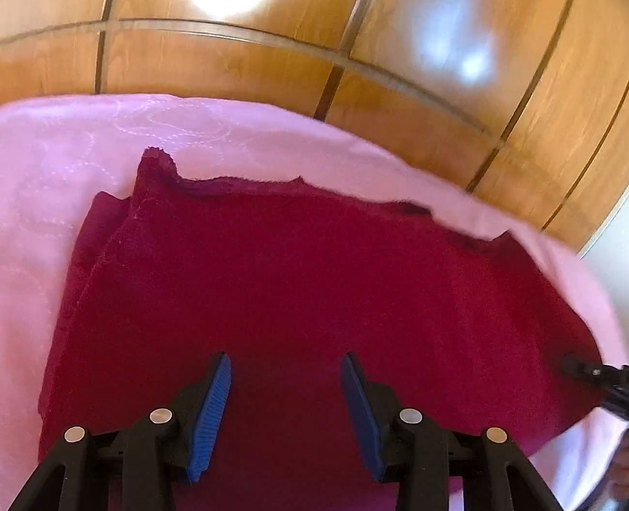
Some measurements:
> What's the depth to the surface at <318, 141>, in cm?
The camera is 41.2 centimetres from the surface at <318, 141>.
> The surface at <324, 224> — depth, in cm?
21.9 centimetres.
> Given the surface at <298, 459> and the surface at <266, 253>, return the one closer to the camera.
The surface at <298, 459> sits closer.
